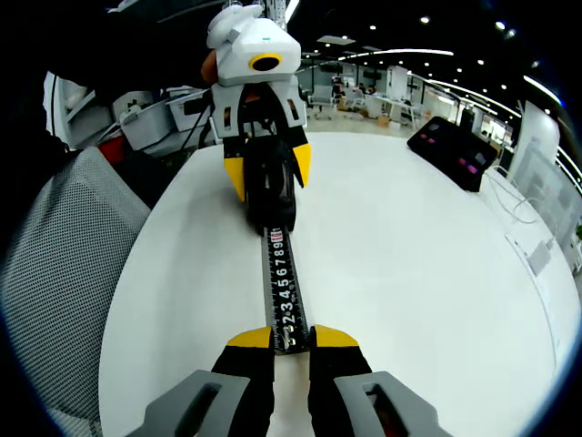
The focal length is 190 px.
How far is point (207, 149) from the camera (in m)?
0.433
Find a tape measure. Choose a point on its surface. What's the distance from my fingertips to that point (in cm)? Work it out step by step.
Where the fingertips would meet: pixel (298, 320), depth ≈ 12.5 cm
Tape measure: pixel (284, 304), depth ≈ 12.9 cm
Ahead = object depth - fingertip depth = 12.9 - 12.5 = 0.4 cm
Right of the fingertips ≈ -1.0 cm
Down from the fingertips ≈ -1.1 cm
Straight-line distance = √(ahead² + right² + down²) = √(0.4² + (-1.0)² + (-1.1)²) = 1.5 cm
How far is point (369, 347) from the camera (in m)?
0.112
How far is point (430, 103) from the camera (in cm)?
321.2
